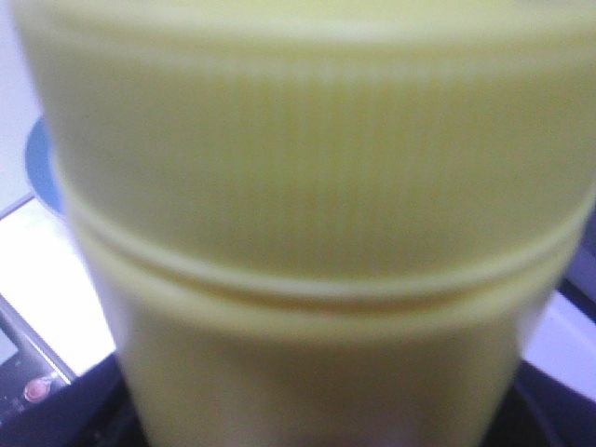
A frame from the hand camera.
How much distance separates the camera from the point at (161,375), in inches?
2.1 inches
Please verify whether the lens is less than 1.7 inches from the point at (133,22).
No
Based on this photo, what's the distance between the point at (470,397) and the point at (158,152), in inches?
2.3 inches
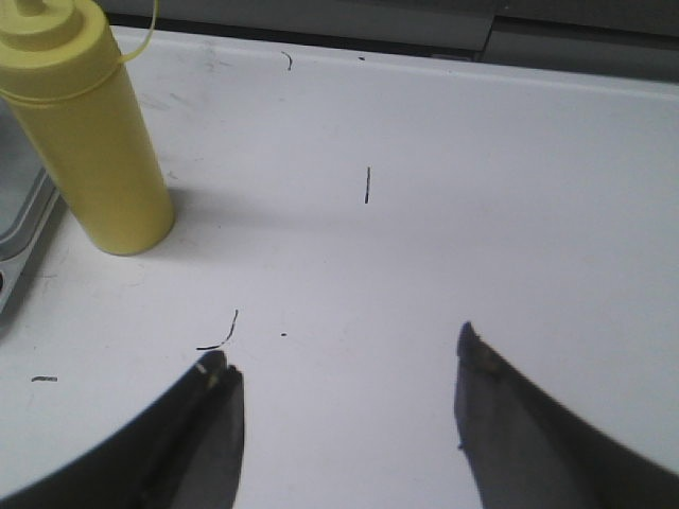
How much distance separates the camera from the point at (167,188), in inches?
14.7 inches
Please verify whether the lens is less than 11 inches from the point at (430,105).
No
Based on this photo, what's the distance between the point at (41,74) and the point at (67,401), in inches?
7.6 inches
